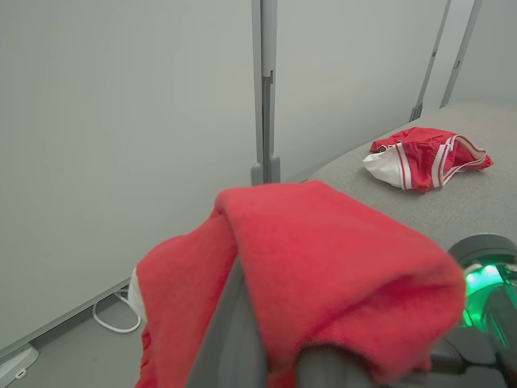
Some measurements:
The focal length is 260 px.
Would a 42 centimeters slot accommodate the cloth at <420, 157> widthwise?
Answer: yes
